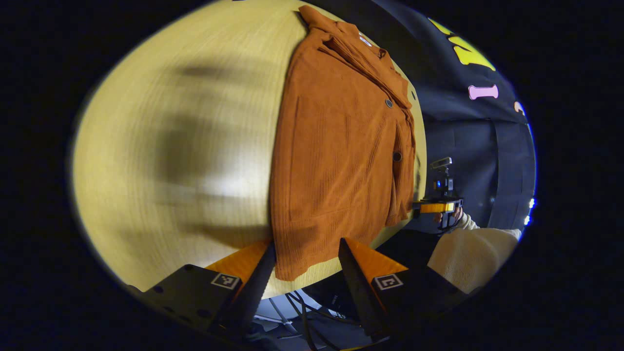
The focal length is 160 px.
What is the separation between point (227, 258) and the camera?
87 millimetres

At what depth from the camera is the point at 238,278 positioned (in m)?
0.063

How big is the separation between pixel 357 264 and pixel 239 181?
0.111m

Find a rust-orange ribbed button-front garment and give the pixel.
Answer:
[336, 146]

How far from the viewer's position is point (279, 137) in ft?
0.404

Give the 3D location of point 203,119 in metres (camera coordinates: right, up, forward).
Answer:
(-0.078, 0.049, 0.086)

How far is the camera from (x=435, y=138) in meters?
0.598

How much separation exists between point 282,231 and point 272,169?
6.3cm

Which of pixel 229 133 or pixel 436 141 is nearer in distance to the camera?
pixel 229 133

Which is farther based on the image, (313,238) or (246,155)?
(313,238)

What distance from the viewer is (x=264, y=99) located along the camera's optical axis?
0.112m

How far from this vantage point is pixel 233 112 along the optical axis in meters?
0.099

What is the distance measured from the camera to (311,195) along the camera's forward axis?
14.7 centimetres

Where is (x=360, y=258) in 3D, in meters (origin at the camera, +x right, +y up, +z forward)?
(0.036, -0.066, 0.097)

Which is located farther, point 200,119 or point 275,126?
point 275,126

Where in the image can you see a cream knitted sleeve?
(470,251)

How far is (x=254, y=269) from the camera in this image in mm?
79

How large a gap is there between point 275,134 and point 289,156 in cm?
2.5

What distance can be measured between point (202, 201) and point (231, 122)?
0.070 meters
